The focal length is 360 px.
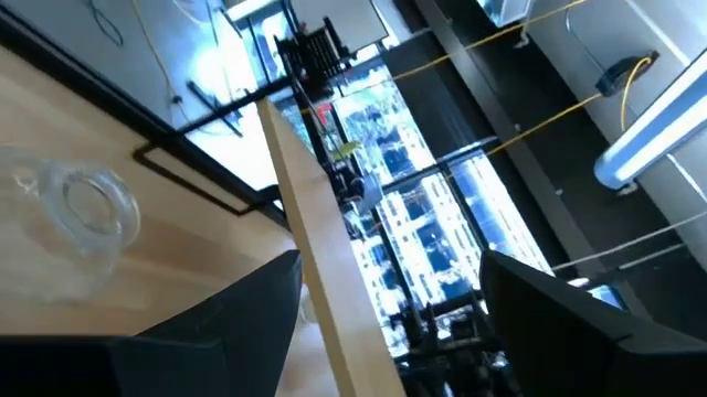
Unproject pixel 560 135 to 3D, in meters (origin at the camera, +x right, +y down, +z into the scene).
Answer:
(1.645, -0.547, 2.863)

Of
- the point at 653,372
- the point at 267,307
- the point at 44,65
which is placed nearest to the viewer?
the point at 653,372

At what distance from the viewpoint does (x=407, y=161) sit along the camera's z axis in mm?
3129

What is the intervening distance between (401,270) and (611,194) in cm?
167.3

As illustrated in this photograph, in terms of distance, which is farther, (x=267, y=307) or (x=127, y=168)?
(x=127, y=168)

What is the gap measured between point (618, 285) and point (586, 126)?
4.081 feet

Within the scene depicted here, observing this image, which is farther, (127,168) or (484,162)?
(484,162)

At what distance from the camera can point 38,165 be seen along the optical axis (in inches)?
9.79

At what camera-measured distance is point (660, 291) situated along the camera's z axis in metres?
2.38

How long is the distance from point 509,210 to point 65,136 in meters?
2.98

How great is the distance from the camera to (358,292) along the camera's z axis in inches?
15.03

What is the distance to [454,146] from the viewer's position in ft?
10.07

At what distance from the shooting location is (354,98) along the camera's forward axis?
3.32 m

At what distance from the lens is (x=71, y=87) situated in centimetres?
30.8

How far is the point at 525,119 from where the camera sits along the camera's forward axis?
2.95m

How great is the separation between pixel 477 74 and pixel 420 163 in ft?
3.09

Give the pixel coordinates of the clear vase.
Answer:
(82, 215)

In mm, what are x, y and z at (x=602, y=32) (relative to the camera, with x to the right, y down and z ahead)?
(1601, -1110, 2301)
